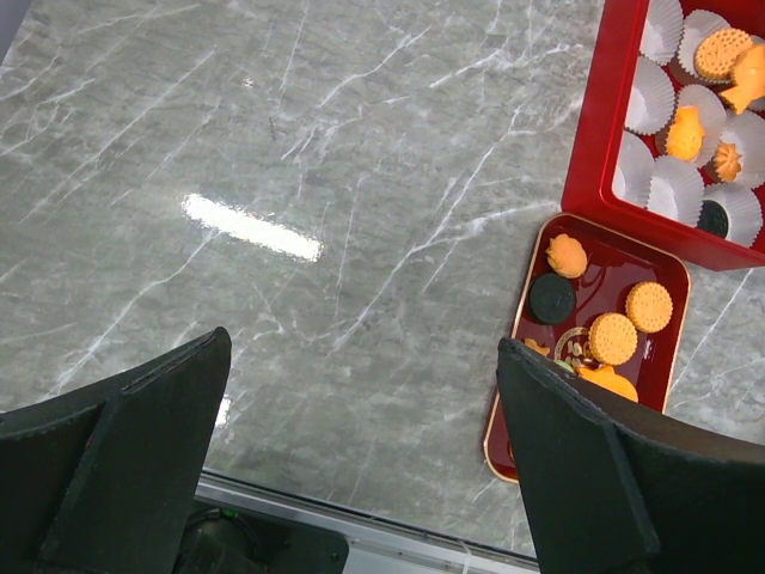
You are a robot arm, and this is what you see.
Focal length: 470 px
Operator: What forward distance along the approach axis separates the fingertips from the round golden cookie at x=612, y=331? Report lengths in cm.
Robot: 16.3
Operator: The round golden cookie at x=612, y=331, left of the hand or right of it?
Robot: right
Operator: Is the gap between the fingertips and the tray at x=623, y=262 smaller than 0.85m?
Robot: Yep.
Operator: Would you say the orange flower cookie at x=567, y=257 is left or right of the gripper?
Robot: right
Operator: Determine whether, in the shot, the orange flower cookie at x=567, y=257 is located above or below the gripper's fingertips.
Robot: Above.
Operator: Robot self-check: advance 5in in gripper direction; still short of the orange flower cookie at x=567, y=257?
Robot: Yep.
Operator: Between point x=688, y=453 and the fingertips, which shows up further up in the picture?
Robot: The fingertips.
